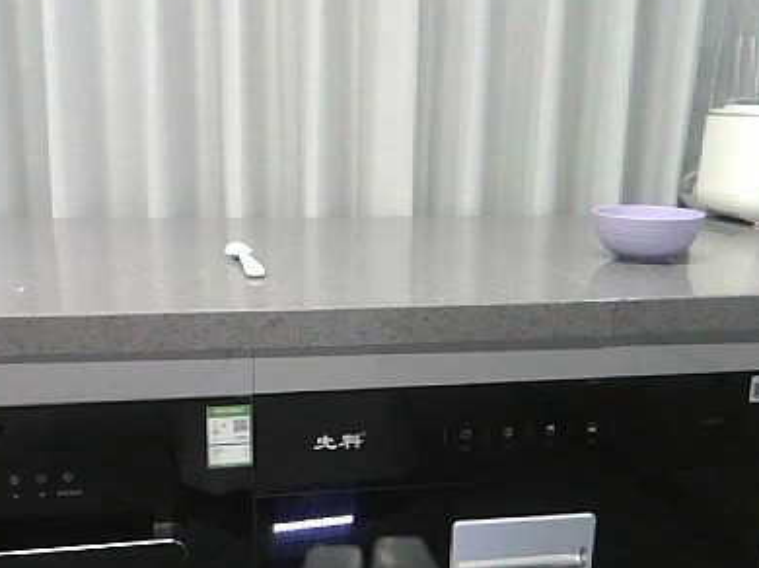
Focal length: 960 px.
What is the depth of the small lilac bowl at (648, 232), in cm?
109.6
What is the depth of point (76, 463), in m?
0.927
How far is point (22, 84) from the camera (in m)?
1.454
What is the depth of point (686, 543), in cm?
108.5
